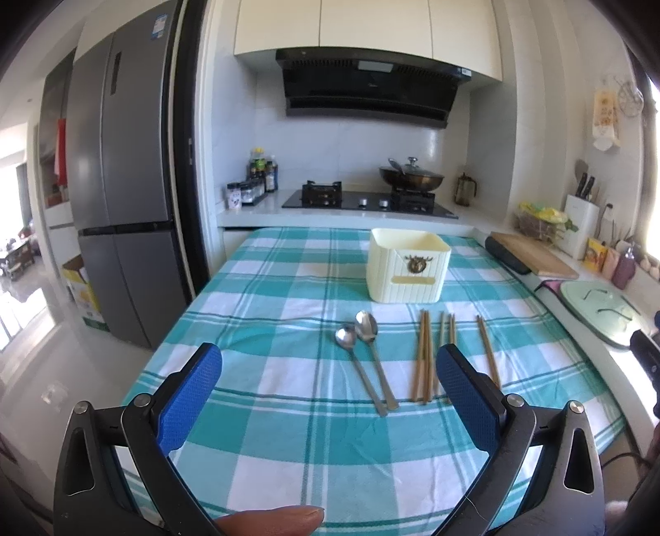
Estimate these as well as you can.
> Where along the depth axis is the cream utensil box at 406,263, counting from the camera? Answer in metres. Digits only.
0.474
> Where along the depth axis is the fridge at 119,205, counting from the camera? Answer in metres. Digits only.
0.829
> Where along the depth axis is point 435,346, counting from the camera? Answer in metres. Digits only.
0.400
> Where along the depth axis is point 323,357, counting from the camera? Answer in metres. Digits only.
0.383
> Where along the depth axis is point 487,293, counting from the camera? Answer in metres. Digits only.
0.556
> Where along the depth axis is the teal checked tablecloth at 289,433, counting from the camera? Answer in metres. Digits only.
0.262
